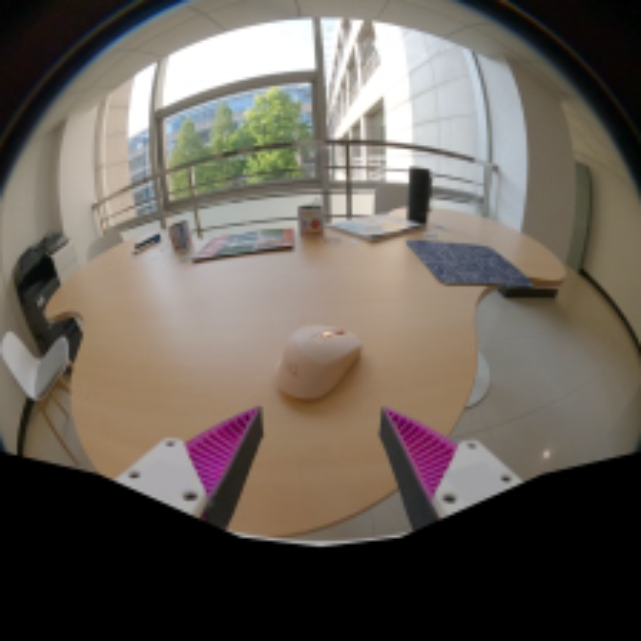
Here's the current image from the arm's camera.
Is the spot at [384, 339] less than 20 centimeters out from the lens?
No.
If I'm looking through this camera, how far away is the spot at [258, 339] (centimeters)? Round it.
It's 33 centimeters away.
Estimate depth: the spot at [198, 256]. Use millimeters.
The spot at [198, 256] sits about 613 millimeters away.
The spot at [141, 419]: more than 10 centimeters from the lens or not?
Yes.
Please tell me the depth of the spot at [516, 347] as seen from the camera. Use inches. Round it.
Roughly 51 inches.
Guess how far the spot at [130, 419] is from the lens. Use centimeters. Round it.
22 centimeters, roughly.
